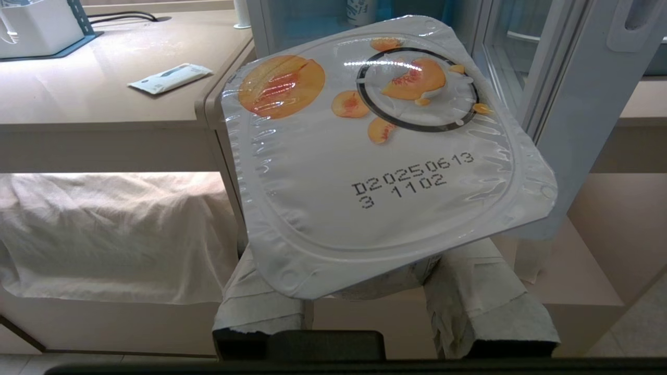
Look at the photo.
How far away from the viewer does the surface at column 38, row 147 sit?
About 55.0 centimetres.

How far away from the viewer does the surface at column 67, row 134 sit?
About 53.1 centimetres.

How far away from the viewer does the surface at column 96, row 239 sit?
About 85.4 centimetres.

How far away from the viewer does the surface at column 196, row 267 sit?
About 82.9 centimetres.

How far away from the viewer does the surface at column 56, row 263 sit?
About 89.5 centimetres.

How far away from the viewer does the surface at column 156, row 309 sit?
About 87.8 centimetres.

